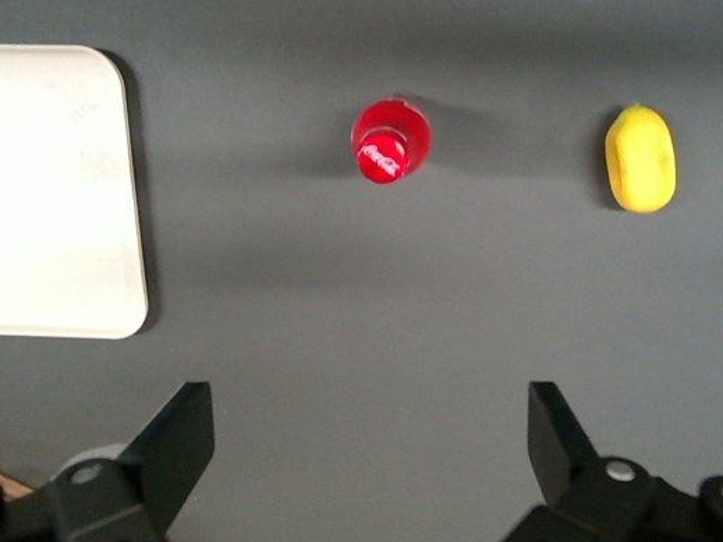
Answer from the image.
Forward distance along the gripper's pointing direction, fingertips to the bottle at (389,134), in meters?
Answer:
~0.134 meters
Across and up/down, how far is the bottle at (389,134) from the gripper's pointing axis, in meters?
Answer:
right by 0.005 meters, then up by 0.075 meters
